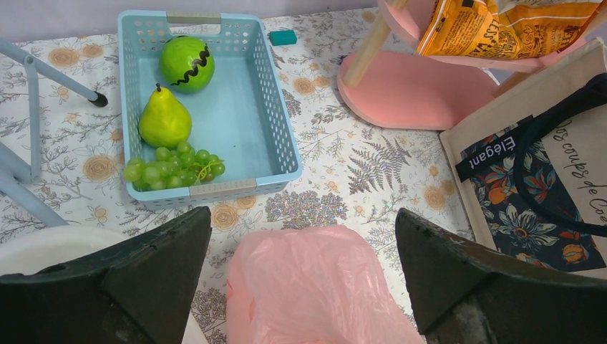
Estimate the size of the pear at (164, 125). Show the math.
True size ≈ 7.1 cm
Edges: (154, 146), (177, 100)
Size in the image = √((177 - 154)² + (146 - 100)²) = 51 px
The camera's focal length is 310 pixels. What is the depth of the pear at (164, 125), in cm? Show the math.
Distance = focal length × true size / size in the image = 310 × 7.1 / 51 = 43.2 cm
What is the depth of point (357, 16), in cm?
70.9
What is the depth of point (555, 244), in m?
0.423
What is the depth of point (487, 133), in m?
0.521
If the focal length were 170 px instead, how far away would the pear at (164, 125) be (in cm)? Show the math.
Distance = focal length × true size / size in the image = 170 × 7.1 / 51 = 23.7 cm
